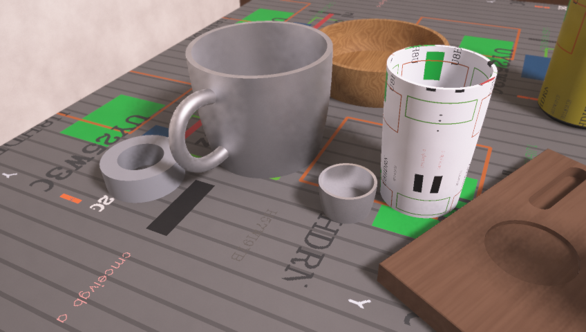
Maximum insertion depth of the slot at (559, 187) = 0.008 meters
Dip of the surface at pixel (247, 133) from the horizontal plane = 85 deg
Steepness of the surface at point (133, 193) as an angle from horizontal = 90 deg
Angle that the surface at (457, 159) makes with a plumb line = 3 deg
